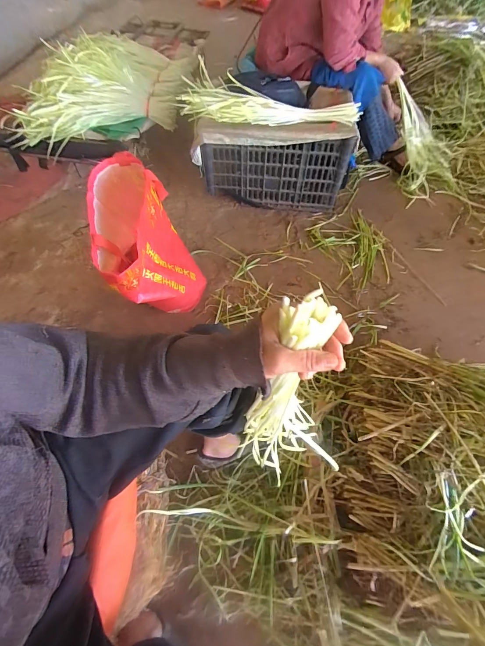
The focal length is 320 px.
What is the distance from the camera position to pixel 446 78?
1529 mm

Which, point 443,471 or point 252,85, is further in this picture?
point 252,85

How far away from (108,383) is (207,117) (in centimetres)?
101.4

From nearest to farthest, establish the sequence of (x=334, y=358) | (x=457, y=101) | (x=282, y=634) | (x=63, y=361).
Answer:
(x=334, y=358) → (x=63, y=361) → (x=282, y=634) → (x=457, y=101)

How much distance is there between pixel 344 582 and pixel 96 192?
1.012 metres

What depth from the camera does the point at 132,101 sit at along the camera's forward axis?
1185mm

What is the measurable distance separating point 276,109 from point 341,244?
0.500 meters

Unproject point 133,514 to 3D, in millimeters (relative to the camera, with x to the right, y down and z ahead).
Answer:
(-183, 321, 535)

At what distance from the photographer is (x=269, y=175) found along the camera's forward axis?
1.144m

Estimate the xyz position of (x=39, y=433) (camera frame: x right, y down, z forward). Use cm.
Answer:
(-26.6, 14.5, 41.8)

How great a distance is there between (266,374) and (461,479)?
52.2 centimetres

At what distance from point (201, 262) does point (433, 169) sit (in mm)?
1075

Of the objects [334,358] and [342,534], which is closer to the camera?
[334,358]

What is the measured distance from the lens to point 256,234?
1162 millimetres

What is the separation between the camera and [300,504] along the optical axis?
69.6cm

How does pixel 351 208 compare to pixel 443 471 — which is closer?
pixel 443 471

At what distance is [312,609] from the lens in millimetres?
624

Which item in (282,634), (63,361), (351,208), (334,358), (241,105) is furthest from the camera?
(351,208)

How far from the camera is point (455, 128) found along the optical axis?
5.014 feet

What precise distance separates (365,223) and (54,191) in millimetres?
1238

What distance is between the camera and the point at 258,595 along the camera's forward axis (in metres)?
0.650

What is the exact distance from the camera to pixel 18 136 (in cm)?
115.5

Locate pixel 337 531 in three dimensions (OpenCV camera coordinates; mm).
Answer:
(200, 437, 668)
